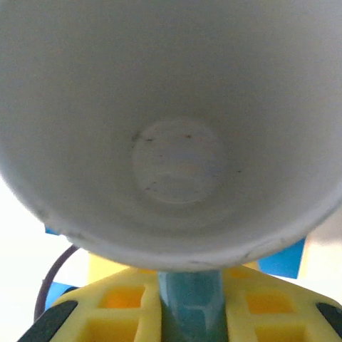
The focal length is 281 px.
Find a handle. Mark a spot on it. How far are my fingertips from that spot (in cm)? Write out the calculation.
Where the fingertips would meet: pixel (196, 271), depth ≈ 9.4 cm
Handle: pixel (190, 295), depth ≈ 6.3 cm
Forward = object depth - fingertip depth = 6.3 - 9.4 = -3.1 cm
Right of the fingertips ≈ -0.2 cm
Down from the fingertips ≈ -0.6 cm
Total distance = √(forward² + right² + down²) = √((-3.1)² + (-0.2)² + (-0.6)²) = 3.2 cm
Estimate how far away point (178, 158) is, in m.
0.14
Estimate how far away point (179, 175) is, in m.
0.14
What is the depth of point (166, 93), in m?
0.12
